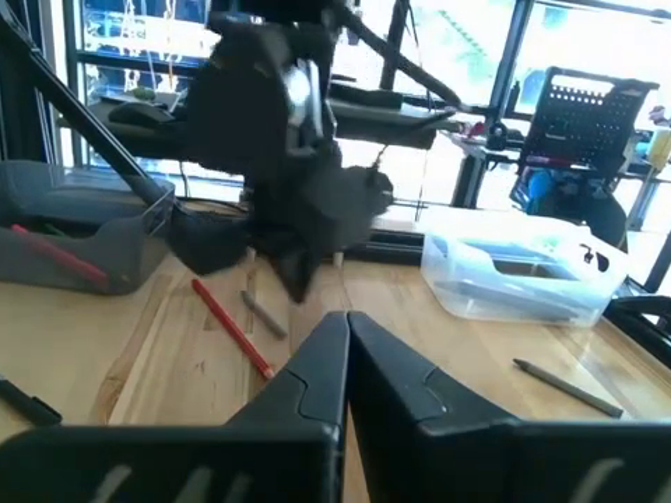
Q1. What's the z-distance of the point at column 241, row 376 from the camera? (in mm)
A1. 343 mm

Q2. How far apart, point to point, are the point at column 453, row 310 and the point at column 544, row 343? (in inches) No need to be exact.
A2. 4 in

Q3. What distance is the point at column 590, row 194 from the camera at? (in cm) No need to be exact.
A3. 288 cm

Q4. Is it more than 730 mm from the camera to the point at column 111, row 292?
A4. No

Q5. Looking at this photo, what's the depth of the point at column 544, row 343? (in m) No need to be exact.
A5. 0.47 m

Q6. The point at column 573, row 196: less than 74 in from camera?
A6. No

